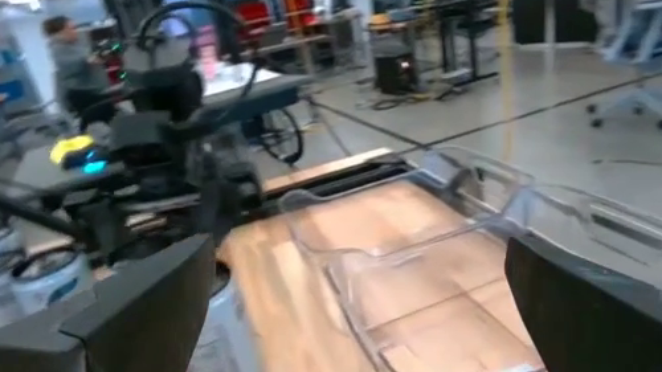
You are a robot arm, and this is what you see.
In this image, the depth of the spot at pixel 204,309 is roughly 98 mm.
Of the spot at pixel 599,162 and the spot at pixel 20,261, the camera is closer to the spot at pixel 20,261.
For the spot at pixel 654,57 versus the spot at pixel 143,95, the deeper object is the spot at pixel 654,57.
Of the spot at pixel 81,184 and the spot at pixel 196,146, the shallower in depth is the spot at pixel 196,146.
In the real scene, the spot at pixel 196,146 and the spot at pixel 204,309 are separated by 345 mm, point to point.
